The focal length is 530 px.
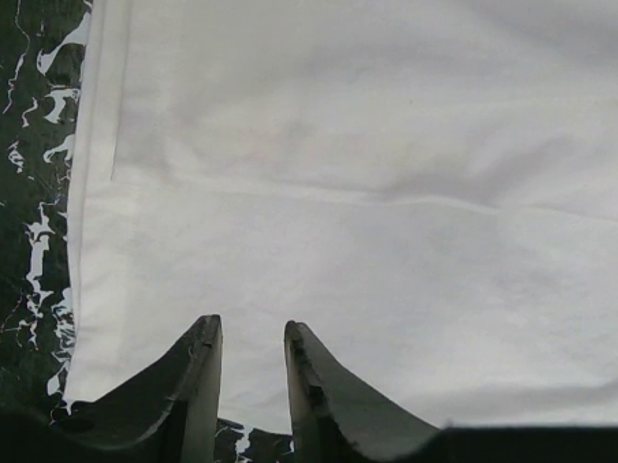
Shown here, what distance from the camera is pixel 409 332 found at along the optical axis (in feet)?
0.895

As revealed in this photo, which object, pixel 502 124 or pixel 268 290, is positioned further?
pixel 268 290

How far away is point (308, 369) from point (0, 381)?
0.828 ft

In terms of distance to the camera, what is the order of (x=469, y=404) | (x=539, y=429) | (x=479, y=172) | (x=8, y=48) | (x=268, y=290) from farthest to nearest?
(x=469, y=404) → (x=268, y=290) → (x=479, y=172) → (x=8, y=48) → (x=539, y=429)

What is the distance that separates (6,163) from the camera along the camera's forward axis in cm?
21.9

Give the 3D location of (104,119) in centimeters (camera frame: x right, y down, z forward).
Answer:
(-8.3, -4.5, 21.2)

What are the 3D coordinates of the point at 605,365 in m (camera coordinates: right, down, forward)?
(0.155, 0.071, 0.290)

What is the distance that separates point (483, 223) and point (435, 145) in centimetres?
4.5

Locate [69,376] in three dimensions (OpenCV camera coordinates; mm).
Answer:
(-132, 79, 277)

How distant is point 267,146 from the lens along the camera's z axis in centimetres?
22.0

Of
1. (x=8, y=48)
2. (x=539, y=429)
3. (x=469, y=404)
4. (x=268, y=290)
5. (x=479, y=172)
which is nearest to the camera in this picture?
(x=539, y=429)

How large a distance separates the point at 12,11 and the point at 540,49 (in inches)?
7.71

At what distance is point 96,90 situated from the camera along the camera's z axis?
207 millimetres

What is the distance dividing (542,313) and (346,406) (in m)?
0.216

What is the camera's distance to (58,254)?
24.2cm

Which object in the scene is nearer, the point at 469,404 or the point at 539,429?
the point at 539,429

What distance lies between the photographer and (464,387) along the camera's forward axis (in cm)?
29.3

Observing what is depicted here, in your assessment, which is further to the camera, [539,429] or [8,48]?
[8,48]

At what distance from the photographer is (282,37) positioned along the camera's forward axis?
20.1 cm

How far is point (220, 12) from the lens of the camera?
7.70 inches

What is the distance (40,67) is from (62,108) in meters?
0.017

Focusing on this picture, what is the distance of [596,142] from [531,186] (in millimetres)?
29

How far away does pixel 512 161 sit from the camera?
0.754ft
